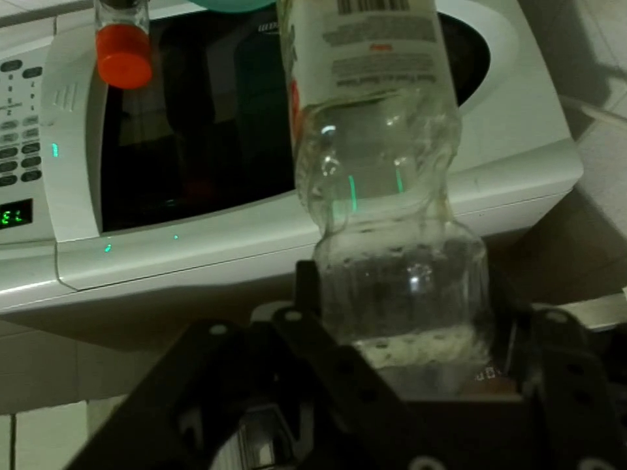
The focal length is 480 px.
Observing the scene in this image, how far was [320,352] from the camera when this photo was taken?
0.10 metres

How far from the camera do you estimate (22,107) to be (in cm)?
36.8

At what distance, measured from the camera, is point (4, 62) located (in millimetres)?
386

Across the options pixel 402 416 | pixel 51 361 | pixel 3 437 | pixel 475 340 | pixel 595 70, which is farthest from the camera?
pixel 51 361

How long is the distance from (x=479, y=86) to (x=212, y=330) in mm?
309

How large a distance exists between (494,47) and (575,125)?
3.93 inches

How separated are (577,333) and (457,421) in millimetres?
47

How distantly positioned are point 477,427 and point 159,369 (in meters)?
0.06

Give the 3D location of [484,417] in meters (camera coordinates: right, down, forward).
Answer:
(0.032, 0.035, 0.091)

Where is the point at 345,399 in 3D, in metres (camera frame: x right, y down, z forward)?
(0.006, 0.030, 0.086)

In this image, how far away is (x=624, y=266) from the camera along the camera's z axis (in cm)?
40.2

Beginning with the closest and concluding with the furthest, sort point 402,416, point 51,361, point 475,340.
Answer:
point 402,416 → point 475,340 → point 51,361

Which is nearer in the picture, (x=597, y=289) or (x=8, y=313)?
(x=8, y=313)

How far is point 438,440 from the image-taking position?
75mm

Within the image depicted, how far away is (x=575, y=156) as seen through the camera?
341 mm

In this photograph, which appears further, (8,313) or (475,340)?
(8,313)

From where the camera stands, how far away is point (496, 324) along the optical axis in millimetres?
141

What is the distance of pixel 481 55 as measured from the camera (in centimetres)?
37.2

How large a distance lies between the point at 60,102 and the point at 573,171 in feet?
1.23

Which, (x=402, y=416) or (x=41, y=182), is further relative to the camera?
(x=41, y=182)

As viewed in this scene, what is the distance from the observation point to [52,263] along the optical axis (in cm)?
32.2

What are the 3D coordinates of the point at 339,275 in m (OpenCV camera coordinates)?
(0.008, 0.012, 0.144)

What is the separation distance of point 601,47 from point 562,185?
5.22 inches
